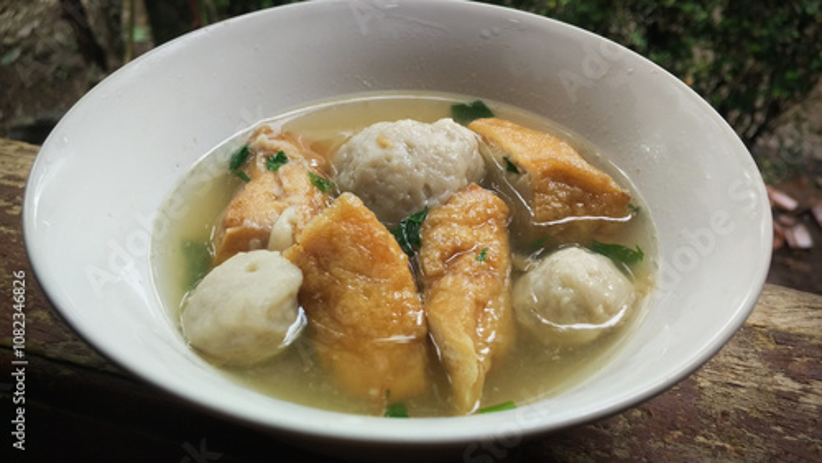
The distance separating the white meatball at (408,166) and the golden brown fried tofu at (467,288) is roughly 4.5 centimetres.
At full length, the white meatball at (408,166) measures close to 4.3 centimetres.
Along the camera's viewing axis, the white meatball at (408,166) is 30.3 centimetres out.
